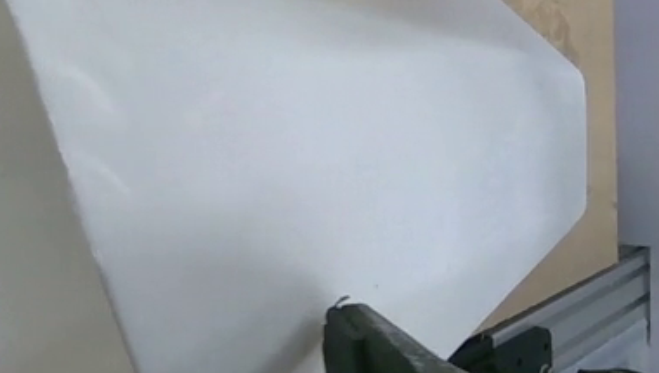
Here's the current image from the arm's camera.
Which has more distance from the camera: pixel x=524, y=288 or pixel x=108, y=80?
Pixel x=524, y=288.
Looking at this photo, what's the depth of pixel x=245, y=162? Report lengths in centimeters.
14.5 cm.
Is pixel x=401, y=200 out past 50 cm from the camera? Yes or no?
No.
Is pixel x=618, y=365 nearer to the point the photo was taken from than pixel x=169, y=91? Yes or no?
No.
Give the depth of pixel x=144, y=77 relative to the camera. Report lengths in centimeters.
12.8 cm.
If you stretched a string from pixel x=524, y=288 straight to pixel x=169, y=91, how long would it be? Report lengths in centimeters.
54.0 cm.
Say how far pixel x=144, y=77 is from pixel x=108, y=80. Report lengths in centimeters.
0.8 cm.
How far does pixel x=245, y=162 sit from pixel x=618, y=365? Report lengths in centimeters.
69.4 cm.
